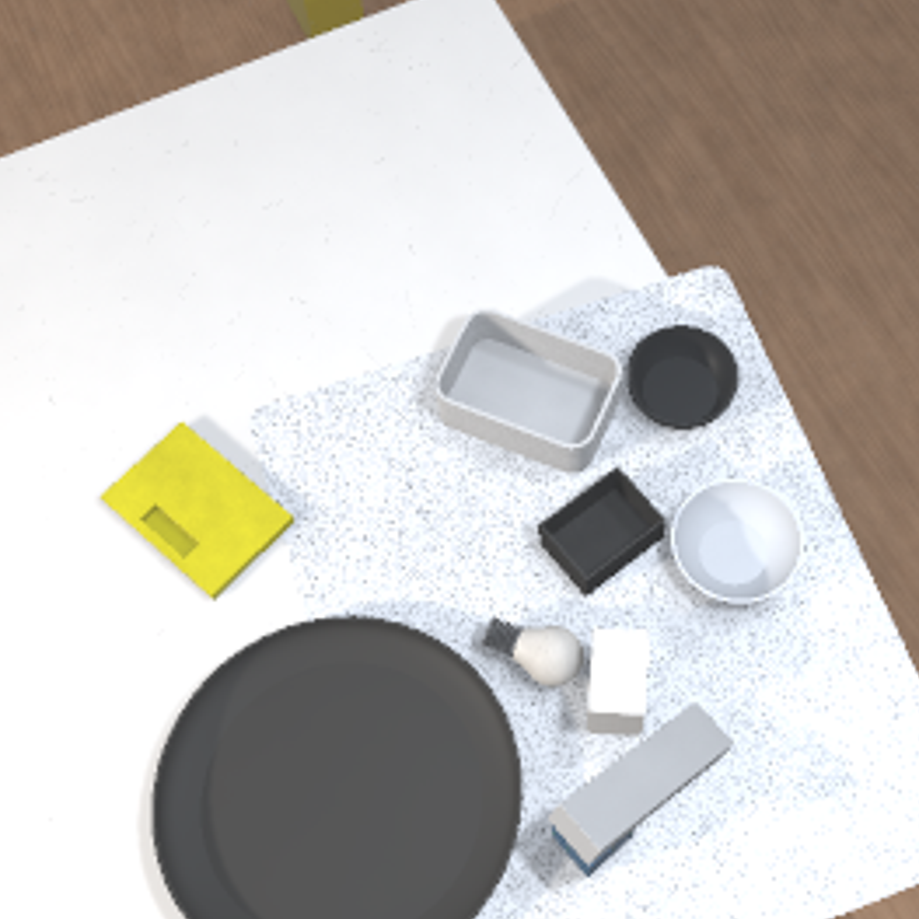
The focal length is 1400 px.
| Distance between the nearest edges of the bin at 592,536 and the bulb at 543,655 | 3.8 centimeters |
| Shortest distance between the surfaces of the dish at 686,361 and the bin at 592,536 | 5.8 centimeters |
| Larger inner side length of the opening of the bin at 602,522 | 7.8 centimeters |
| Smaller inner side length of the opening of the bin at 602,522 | 5.7 centimeters |
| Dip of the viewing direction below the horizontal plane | 65 deg |
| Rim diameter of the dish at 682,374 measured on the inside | 9.1 centimeters |
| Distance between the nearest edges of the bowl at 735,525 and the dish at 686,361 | 5.4 centimeters |
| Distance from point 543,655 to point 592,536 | 12.8 centimeters |
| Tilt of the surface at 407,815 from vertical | 90 deg |
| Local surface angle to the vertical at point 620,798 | 61 deg |
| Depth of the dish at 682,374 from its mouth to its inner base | 2.9 centimeters |
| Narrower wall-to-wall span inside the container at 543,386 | 8.8 centimeters |
